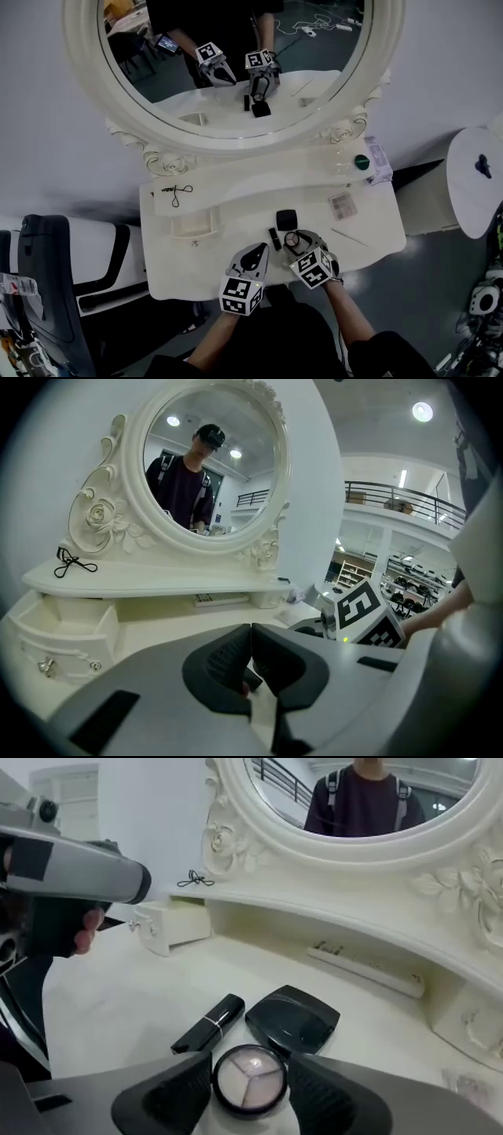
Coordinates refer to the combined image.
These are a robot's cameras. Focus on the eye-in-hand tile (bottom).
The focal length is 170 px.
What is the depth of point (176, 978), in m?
0.218
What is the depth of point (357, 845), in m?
0.187
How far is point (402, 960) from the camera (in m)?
0.207
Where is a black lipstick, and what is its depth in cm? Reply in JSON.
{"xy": [208, 1023], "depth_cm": 13.3}
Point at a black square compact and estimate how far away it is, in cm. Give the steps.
Position in the image: (292, 1018)
Opposite edges: (258, 1002), (324, 1042)
Span in the image = √((324 - 258)² + (1042 - 1002)²) = 77 px
Actual span ≈ 6.7 cm
Distance = focal length × actual span / span in the image = 170 × 6.7 / 77 = 14.8 cm
